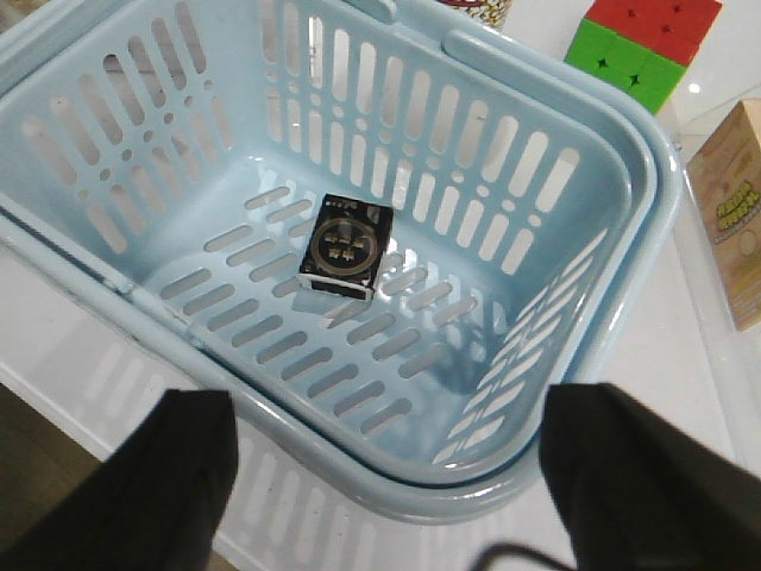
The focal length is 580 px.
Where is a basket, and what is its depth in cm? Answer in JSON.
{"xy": [178, 145], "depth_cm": 41.7}
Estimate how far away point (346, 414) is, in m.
0.39
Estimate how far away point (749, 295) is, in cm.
42.4
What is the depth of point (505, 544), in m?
0.37
